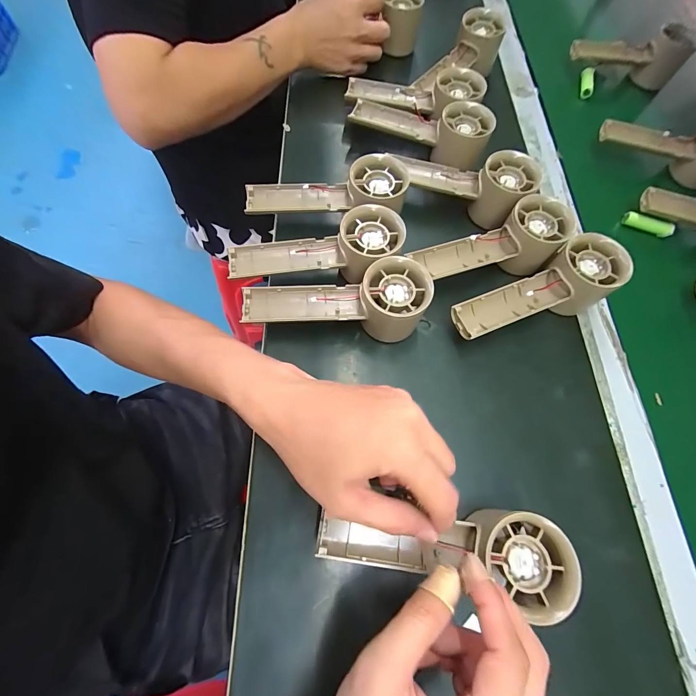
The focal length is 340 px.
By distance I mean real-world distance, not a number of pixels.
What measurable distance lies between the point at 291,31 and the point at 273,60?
4.1 cm

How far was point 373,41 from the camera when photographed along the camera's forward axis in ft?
1.387

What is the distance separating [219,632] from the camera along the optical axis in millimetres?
379

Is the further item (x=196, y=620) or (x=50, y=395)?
(x=196, y=620)

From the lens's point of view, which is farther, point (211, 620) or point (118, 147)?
point (118, 147)

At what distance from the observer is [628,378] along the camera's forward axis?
0.311m

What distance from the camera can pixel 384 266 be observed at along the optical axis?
281 millimetres

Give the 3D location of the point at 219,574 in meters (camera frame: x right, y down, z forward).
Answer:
(-0.142, 0.251, 0.377)

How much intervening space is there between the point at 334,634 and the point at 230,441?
247mm

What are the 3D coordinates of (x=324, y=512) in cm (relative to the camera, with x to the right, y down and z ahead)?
(-1.6, 11.4, 23.4)

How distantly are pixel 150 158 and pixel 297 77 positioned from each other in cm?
129.9

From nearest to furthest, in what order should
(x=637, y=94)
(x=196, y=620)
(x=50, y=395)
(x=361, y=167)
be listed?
(x=50, y=395), (x=361, y=167), (x=196, y=620), (x=637, y=94)

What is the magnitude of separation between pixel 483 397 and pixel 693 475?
0.275 meters

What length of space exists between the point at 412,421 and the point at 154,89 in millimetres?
368

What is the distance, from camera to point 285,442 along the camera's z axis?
0.194 m

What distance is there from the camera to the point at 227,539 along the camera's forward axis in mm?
393

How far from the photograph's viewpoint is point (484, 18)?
43.3 centimetres

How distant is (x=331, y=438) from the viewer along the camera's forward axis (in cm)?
18.1

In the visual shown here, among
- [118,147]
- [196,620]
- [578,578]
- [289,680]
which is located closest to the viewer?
[578,578]

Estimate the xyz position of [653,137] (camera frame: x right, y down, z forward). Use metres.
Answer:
(0.379, -0.261, 0.410)

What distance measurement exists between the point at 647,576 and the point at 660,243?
0.351m

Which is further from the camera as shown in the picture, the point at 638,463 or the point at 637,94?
the point at 637,94

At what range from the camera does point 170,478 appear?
41.8 centimetres
